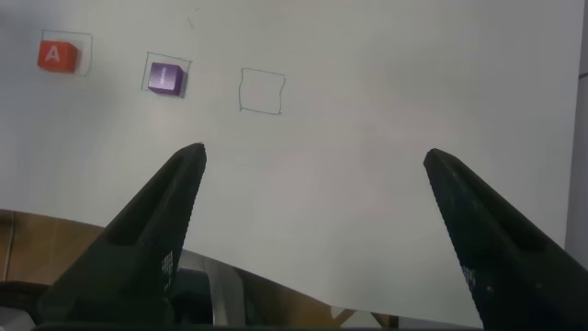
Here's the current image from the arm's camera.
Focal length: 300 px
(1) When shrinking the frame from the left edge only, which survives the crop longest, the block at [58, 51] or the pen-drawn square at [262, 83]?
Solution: the pen-drawn square
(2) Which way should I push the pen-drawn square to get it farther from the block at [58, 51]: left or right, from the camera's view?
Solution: right
